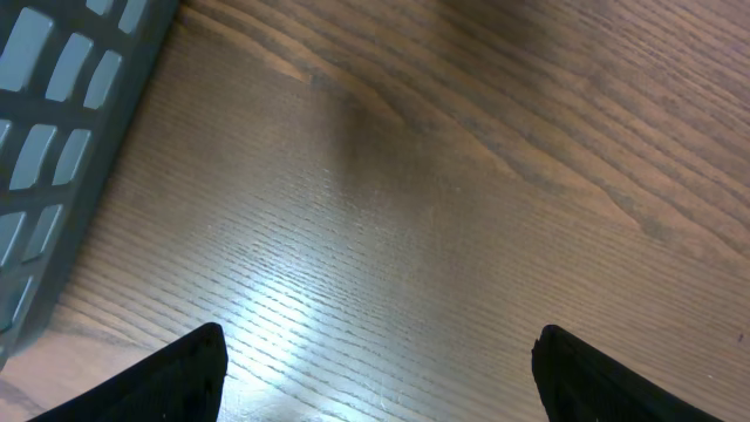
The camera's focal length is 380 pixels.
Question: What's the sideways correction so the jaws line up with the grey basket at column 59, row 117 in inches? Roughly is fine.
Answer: 5 inches left

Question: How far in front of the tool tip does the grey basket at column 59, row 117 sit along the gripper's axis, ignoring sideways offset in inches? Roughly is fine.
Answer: 3 inches

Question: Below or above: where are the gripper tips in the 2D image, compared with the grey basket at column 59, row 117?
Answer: below

